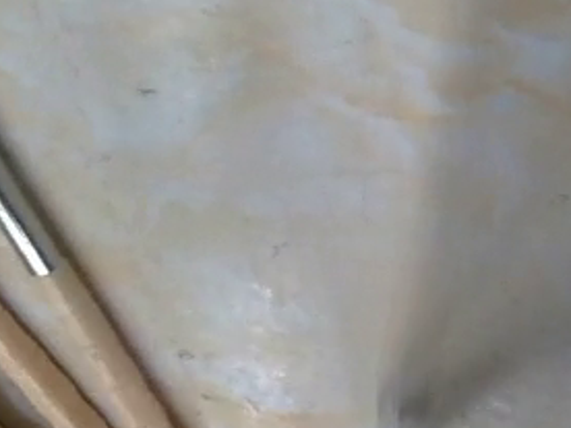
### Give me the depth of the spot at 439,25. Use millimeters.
Roughly 105 mm.

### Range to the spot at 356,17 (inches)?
Approximately 4.3 in.

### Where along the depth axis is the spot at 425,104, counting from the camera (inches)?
Somewhere near 4.4 in.

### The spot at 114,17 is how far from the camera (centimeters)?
It's roughly 12.3 cm from the lens.

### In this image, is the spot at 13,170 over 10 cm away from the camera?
yes

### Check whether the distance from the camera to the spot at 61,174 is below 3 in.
no

